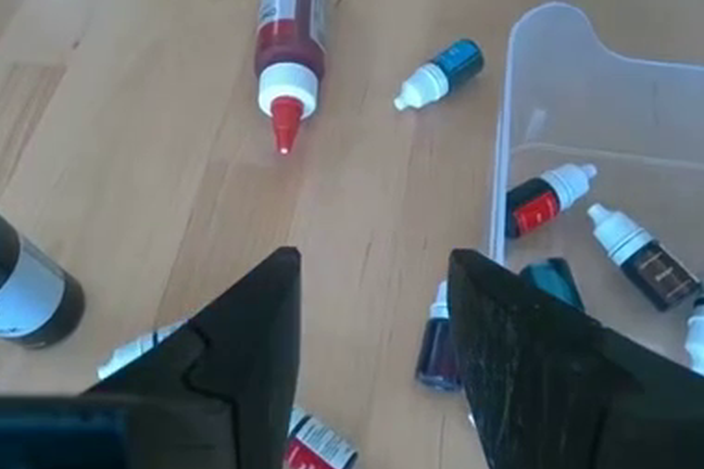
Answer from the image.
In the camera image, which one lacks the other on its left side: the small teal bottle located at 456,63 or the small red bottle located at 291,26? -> the small red bottle
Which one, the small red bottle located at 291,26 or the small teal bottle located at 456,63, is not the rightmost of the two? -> the small red bottle
